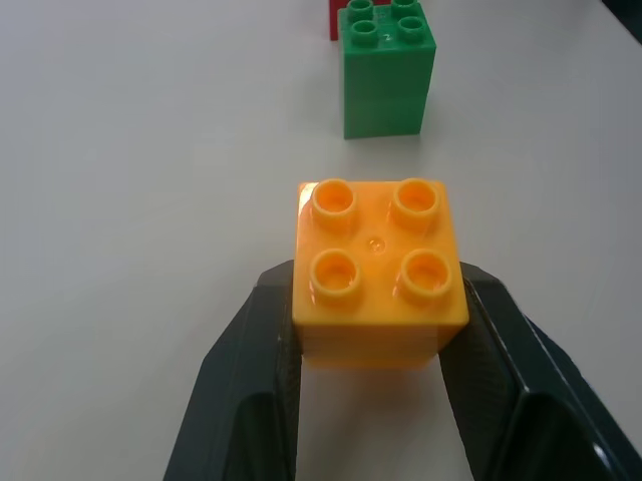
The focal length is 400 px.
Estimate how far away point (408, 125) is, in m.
0.147
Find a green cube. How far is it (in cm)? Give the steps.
Pixel: (388, 47)
Edge pixels: (342, 69), (432, 65)
Apparent span = sqrt((432 - 342)^2 + (69 - 65)^2) = 90 px
True span: about 3.0 cm
Distance from the camera = focal length * true span / apparent span = 400 * 3.0 / 90 = 13.3 cm
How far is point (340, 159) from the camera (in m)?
0.144
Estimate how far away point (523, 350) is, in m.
0.063
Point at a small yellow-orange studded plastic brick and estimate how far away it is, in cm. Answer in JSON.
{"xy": [379, 296], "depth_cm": 7.2}
